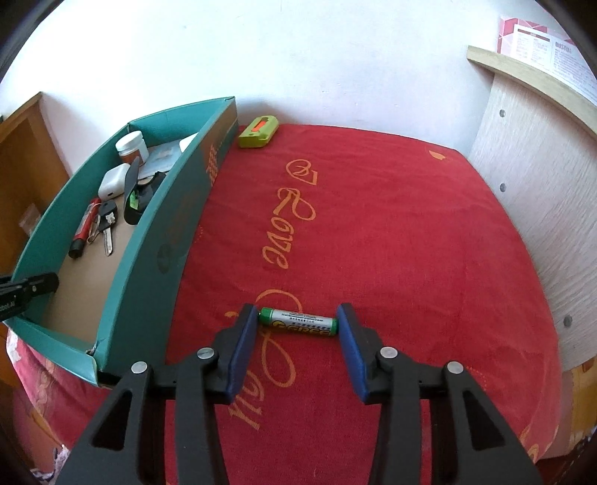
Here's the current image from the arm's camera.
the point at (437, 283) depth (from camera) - 15 cm
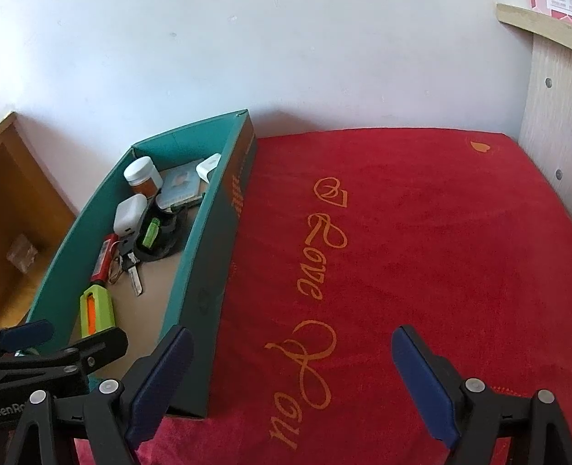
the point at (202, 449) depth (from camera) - 15 cm
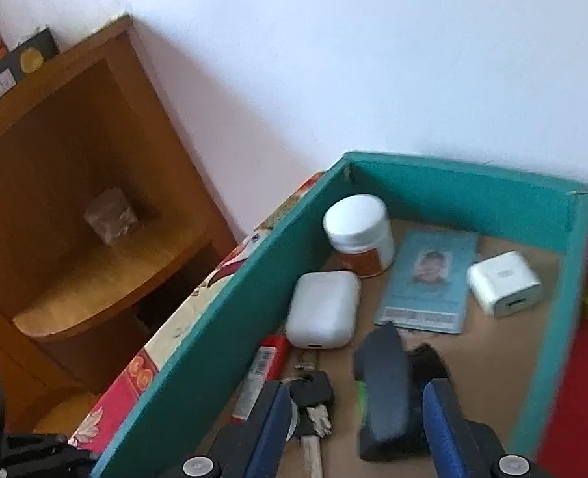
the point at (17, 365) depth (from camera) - 96 cm
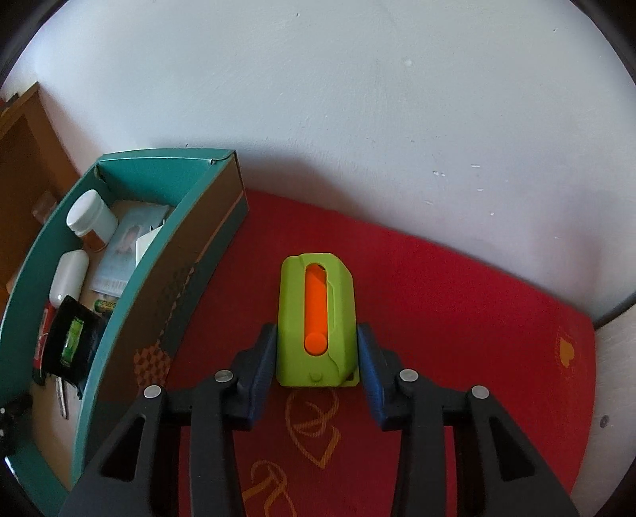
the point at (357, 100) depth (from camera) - 14 cm
